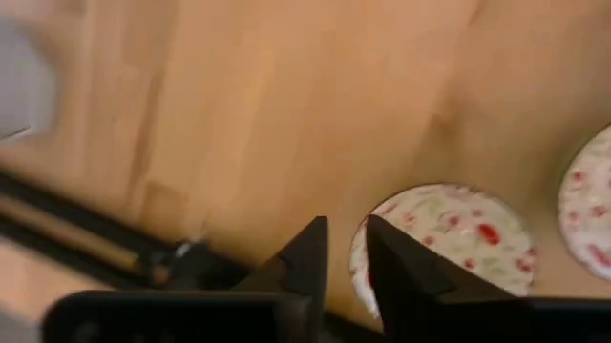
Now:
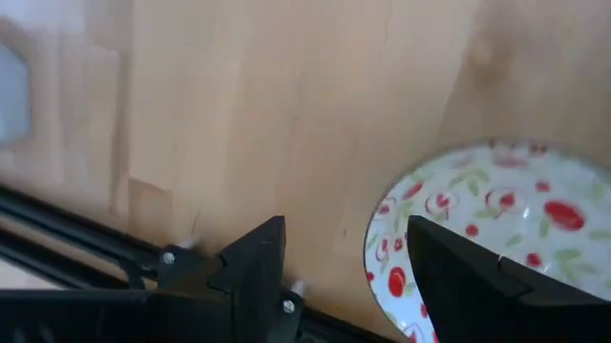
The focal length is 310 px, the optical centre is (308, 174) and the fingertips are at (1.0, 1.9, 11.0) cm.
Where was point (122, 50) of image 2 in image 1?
[156, 74]
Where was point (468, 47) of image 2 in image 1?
[434, 108]
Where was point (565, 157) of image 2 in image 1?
[489, 197]
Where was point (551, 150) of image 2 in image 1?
[481, 192]
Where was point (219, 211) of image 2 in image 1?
[228, 213]
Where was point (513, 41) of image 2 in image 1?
[466, 109]
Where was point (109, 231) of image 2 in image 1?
[121, 225]
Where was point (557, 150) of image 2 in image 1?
[484, 192]
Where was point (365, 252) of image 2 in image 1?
[351, 253]
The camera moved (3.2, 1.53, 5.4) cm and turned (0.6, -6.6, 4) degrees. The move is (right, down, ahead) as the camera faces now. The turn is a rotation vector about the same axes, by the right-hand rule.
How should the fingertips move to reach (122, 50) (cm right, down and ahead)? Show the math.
Match in image 1: (156, 74)
Lens distortion: small
Corrected for the turn = (156, 74) rotated by (-0.6, 6.6, -4) degrees = (192, 91)
Parallax in x = 192 − 122 = 70 px
Pixels from centre = 192 − 308 = -116 px
Depth = (focal length × move right − pixels from centre × move ahead) / parallax = (310 × 3.2 − (-116) × 5.4) / 70 = (992 − (-626.4)) / 70 = 1618.4 / 70 = 23.1 cm
Right of the camera ≈ -14.0 cm
Down from the camera ≈ -9.4 cm
Offset = (right, down, depth) − fingertips = (-14.0, -9.4, 23.1) − (1.0, 1.9, 11.0) = (-15.0, -11.3, 12.1) cm
Would the fingertips close on that exact spot? no
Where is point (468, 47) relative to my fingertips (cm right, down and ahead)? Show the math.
Match in image 1: (434, 108)
Lens distortion: small
Corrected for the turn = (434, 108) rotated by (-0.6, 6.6, -4) degrees = (472, 97)
Parallax in y = 97 − 47 = 50 px
Pixels from centre = 97 − 174 = -77 px
Depth = (focal length × move down − pixels from centre × move ahead) / parallax = (310 × 1.53 − (-77) × 5.4) / 50 = (474.3 − (-415.8)) / 50 = 890.1 / 50 = 17.8 cm
Right of the camera ≈ 9.3 cm
Down from the camera ≈ -7.4 cm
Offset = (right, down, depth) − fingertips = (9.3, -7.4, 17.8) − (1.0, 1.9, 11.0) = (8.3, -9.3, 6.8) cm
Would the fingertips close on that exact spot? no
